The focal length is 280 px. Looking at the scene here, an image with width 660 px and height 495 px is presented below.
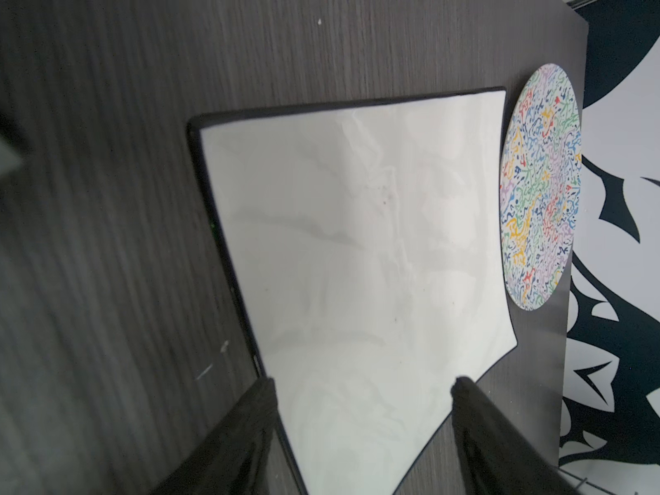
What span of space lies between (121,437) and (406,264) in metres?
0.151

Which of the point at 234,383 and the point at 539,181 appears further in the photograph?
the point at 539,181

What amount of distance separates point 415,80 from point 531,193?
0.204m

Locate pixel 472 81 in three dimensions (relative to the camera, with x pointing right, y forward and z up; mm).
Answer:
(112, 202, 122)

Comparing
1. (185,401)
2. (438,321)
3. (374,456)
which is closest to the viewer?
(185,401)

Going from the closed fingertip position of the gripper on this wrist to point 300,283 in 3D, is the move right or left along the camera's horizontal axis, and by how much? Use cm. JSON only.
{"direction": "left", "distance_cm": 2.4}

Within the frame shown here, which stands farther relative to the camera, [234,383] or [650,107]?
[650,107]

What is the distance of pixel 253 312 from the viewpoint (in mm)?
127

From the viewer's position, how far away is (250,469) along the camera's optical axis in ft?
0.276

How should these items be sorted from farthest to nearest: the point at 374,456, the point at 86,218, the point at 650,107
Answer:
the point at 650,107 → the point at 374,456 → the point at 86,218

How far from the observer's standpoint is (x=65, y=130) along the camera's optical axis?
0.089 metres

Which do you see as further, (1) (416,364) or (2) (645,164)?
(2) (645,164)

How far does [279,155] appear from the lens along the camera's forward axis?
0.408 feet

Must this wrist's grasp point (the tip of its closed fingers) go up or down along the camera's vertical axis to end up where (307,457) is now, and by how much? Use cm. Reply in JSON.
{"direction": "down", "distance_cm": 5.7}

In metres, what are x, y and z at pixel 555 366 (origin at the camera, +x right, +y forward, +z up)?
(0.378, 0.430, -0.186)

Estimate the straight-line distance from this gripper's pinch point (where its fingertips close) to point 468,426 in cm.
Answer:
3.5

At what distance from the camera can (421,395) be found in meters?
0.207

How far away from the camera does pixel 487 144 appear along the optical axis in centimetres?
21.5

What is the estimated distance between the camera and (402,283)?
0.584ft

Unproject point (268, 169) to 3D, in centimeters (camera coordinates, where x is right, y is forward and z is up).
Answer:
(-2.6, 12.2, 3.2)

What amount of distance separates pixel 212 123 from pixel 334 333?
10.9cm

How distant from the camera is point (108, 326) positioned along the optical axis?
10.1cm

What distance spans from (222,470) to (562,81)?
1.389 feet

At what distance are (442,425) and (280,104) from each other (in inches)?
10.26

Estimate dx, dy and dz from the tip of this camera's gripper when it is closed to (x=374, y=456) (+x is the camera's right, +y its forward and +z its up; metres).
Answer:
(0.020, 0.090, -0.081)

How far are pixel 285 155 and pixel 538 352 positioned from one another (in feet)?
1.447

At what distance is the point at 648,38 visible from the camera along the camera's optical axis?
319 millimetres
